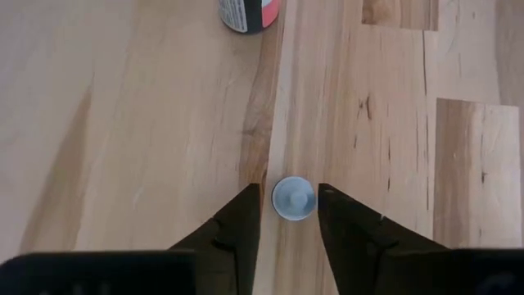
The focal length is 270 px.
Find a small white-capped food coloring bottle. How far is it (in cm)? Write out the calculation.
Position in the image: (292, 197)
Edge pixels: (294, 176), (294, 220)
Span in the image = 220 - 176 = 44 px
True span ≈ 1.8 cm
Distance from the camera = focal length · true span / span in the image = 270 · 1.8 / 44 = 11.0 cm
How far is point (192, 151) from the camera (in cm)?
14.1
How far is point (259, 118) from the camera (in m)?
0.143
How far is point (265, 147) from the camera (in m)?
0.141
